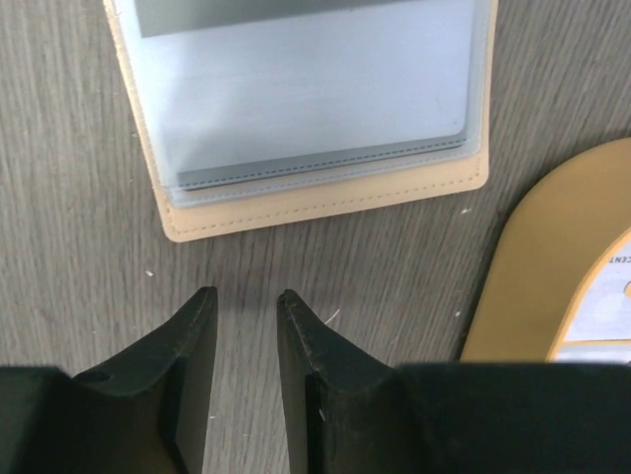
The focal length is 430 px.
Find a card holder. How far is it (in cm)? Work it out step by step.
Location: (309, 110)
Edges: (136, 120), (487, 120)
Size in the image = 487 − 136 = 351 px
True size ≈ 10.5 cm
Depth = focal length × true size ÷ size in the image = 430 × 10.5 ÷ 351 = 12.9 cm
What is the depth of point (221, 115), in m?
0.12
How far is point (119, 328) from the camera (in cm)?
16.2
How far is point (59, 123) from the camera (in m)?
0.13
